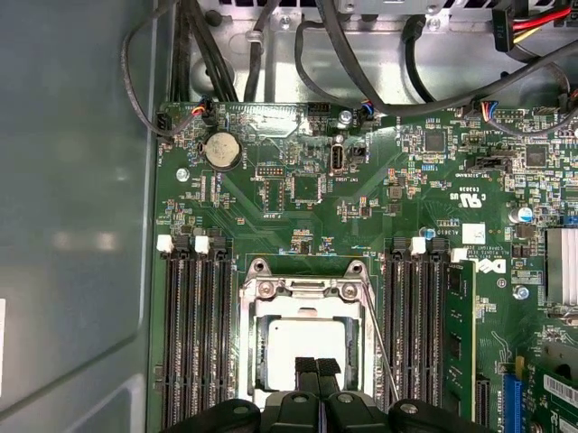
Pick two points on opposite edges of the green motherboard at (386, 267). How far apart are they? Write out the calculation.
Physical span ≈ 22.5 cm
Edges: (153, 266), (547, 268)
Apparent span = √((547 − 153)² + (268 − 266)²) = 394 px
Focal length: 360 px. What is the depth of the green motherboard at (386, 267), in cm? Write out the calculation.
Depth = focal length × physical span / apparent span = 360 × 22.5 / 394 = 20.6 cm
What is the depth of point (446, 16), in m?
0.22
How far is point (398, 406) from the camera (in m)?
0.10
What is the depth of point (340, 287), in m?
0.20
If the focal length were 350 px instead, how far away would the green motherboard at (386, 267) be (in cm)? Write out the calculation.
Depth = focal length × physical span / apparent span = 350 × 22.5 / 394 = 20.0 cm
